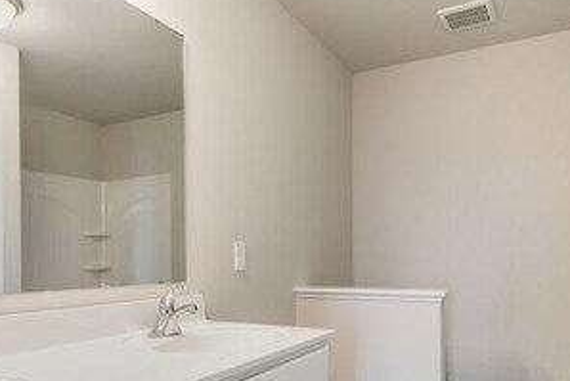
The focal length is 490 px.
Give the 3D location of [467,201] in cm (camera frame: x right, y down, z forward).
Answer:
(112, 9, 311)

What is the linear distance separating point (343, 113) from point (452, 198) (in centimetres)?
89

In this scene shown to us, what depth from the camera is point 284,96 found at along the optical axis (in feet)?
8.52

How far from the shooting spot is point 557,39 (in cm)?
302

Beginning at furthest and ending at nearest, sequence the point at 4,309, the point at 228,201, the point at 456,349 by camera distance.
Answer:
the point at 456,349 → the point at 228,201 → the point at 4,309

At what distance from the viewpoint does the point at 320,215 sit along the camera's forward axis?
2914 mm

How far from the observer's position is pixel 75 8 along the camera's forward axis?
5.05 ft

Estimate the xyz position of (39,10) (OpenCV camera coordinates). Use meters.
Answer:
(-0.70, -0.50, 1.44)

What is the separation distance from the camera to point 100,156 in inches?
61.9

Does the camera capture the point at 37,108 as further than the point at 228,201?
No

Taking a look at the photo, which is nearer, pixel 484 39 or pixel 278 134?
pixel 278 134

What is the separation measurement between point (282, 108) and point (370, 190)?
1.11 metres

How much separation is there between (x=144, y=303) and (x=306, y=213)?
1.32 m

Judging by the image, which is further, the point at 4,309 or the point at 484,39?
the point at 484,39

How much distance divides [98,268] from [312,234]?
1.49 meters

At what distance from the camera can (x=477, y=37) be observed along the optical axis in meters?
3.05

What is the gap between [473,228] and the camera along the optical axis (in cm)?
308

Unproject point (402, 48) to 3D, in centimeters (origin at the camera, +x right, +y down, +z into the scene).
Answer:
(70, -83, 318)

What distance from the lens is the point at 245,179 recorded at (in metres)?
2.18

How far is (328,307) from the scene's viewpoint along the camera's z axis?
2.48 meters

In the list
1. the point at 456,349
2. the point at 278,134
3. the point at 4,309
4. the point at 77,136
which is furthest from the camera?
the point at 456,349

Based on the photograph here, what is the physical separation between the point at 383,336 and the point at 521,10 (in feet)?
5.99

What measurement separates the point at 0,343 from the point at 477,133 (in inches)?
111
